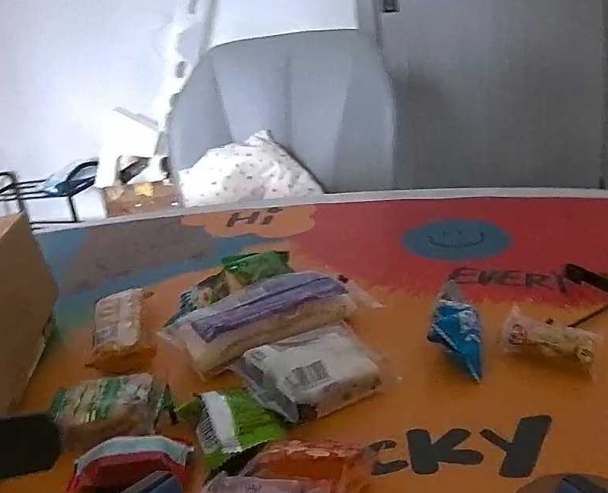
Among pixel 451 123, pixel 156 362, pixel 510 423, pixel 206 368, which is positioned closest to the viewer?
pixel 510 423

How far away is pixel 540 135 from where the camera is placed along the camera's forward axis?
1909 millimetres

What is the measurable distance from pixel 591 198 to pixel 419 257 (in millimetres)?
227

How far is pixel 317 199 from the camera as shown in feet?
2.108

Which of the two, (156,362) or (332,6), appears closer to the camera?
(156,362)

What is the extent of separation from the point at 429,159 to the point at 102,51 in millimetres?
1325

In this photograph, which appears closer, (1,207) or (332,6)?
(332,6)

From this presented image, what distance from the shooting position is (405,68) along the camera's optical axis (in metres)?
1.930

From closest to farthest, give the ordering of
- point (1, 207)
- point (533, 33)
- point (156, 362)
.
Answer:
point (156, 362)
point (533, 33)
point (1, 207)

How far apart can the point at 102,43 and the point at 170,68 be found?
0.363 meters

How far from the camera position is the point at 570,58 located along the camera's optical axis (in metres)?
1.776

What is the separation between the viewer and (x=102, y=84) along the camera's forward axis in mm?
2177

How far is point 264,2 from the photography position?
1.932m

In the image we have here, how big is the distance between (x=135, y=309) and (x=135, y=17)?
1.947m

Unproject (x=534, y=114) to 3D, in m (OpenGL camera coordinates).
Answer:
(0.781, 0.479, -1.885)

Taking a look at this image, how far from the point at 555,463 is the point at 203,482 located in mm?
175

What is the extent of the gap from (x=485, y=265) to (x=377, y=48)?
2.524 feet

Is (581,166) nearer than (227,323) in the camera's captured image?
No

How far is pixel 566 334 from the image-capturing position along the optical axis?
309mm

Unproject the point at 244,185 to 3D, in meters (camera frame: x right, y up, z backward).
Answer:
(-0.113, 0.117, -1.105)

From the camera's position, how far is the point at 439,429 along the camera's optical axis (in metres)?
0.286

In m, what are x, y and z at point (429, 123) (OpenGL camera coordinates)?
(0.430, 0.438, -1.990)

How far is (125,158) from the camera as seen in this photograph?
2.014 meters
